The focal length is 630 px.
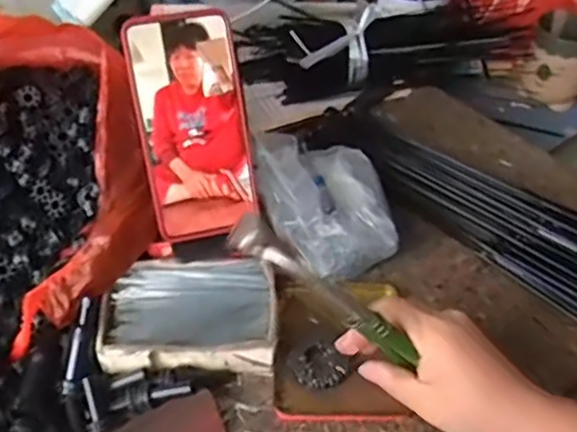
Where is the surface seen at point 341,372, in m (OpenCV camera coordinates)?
(0.039, 0.115, 0.464)

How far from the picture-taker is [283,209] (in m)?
0.497

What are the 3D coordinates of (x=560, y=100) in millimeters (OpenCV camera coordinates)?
(348, -148, 807)

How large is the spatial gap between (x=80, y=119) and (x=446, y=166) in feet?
1.100

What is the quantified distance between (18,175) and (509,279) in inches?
16.46

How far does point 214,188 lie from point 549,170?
0.365 m

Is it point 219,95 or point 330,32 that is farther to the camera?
point 330,32

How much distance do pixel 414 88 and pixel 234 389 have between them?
0.459m

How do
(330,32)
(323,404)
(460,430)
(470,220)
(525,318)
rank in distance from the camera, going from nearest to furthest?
(460,430) < (323,404) < (525,318) < (470,220) < (330,32)

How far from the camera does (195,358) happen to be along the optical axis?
456 millimetres

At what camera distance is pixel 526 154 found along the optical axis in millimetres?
671

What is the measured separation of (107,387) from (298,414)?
0.136 meters

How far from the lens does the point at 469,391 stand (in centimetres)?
36.8

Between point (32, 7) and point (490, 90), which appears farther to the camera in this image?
point (490, 90)

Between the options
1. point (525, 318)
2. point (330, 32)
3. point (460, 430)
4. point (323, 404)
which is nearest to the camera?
point (460, 430)

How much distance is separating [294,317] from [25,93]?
0.989ft

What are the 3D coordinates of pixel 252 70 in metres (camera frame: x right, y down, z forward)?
(-0.041, -0.167, 0.722)

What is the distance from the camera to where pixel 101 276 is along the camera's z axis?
45.5 cm

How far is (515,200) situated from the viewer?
572 mm

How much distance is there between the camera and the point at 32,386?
0.428m

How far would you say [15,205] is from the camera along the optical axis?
0.497 meters

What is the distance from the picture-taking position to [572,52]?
30.31 inches

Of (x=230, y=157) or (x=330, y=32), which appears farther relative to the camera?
(x=330, y=32)
